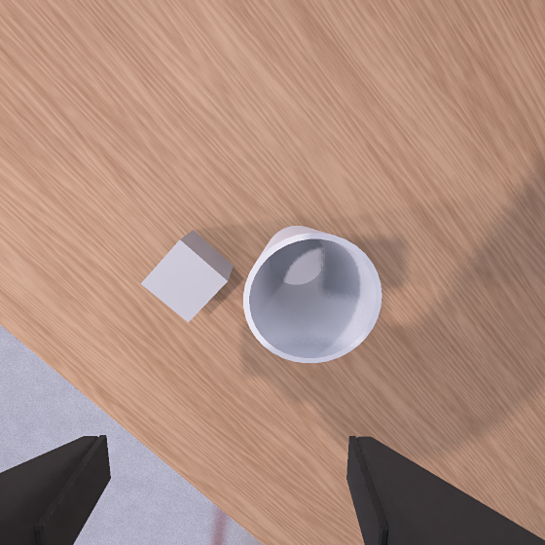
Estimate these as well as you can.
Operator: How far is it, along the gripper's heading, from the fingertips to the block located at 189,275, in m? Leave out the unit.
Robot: 0.146
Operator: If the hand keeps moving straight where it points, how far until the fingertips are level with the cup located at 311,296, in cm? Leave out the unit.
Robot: 16.1
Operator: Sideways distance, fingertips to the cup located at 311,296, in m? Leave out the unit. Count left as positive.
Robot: -0.041
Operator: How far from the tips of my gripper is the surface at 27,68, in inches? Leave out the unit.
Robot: 10.9
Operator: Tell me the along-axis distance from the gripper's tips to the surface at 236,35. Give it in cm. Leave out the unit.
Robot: 17.7
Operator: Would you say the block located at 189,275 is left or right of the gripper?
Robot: left
